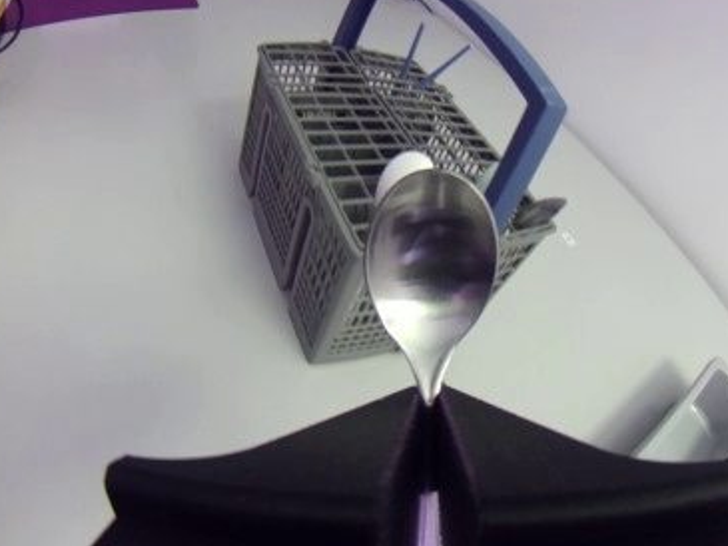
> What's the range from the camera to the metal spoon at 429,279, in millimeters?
approx. 93 millimeters
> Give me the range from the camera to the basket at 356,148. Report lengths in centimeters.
approx. 26.0 centimeters
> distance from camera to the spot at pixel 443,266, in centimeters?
approx. 9.2 centimeters
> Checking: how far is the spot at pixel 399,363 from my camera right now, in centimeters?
approx. 32.1 centimeters
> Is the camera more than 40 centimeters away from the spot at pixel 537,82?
no
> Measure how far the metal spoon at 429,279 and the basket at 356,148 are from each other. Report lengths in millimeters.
approx. 184 millimeters
